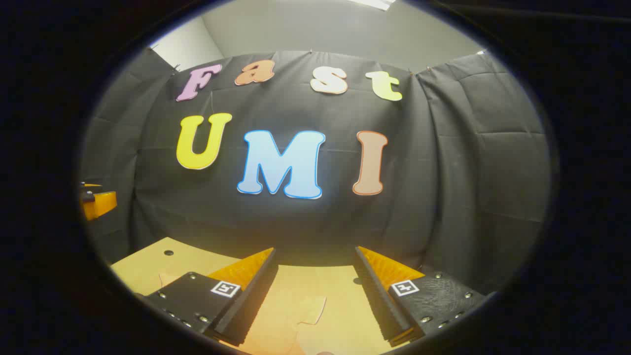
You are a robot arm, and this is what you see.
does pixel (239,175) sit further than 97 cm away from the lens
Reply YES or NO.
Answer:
NO.
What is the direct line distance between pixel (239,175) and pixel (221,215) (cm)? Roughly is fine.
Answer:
22 cm.
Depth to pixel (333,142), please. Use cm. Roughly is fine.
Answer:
65 cm.
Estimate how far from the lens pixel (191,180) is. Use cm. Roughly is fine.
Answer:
58 cm.
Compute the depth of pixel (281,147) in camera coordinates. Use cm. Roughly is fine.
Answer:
64 cm.
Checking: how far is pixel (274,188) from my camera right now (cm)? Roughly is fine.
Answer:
62 cm.
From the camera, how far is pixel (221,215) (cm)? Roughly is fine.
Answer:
59 cm.
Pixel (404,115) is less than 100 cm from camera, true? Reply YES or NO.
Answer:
YES.
